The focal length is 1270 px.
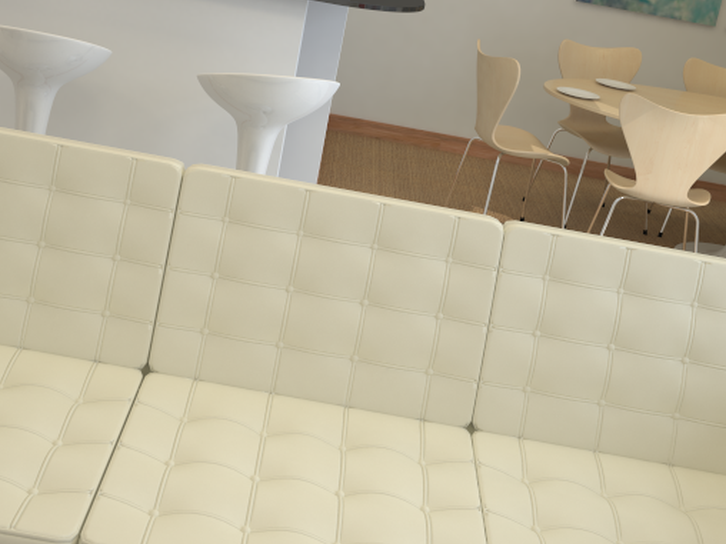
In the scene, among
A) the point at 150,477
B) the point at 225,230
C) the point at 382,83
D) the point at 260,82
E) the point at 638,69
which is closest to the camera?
the point at 150,477

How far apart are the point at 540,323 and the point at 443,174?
4064 millimetres

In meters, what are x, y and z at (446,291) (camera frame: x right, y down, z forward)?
(0.20, 0.05, 3.05)

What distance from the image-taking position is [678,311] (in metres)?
3.08

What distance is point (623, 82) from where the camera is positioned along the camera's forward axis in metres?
6.78

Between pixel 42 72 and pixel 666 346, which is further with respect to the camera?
pixel 42 72

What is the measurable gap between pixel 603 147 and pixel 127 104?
114 inches

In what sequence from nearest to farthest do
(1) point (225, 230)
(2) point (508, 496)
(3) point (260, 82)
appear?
(2) point (508, 496) < (1) point (225, 230) < (3) point (260, 82)

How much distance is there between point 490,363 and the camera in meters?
3.07

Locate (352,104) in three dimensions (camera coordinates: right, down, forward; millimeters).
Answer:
(-64, -1002, 7538)

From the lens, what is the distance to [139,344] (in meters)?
3.03

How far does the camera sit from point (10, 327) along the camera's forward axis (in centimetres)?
301

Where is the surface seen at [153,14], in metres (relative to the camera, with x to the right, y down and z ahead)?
(-0.72, -0.88, 4.28)

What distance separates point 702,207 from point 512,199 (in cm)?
132

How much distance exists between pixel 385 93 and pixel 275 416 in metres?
4.77

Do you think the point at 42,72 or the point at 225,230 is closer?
the point at 225,230

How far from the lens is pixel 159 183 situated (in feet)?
9.86

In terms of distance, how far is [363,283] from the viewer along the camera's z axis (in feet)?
9.99

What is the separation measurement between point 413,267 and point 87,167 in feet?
2.67

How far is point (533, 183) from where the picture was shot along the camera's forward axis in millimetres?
7276

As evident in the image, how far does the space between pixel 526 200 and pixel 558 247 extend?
340cm

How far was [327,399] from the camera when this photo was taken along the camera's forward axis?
120 inches
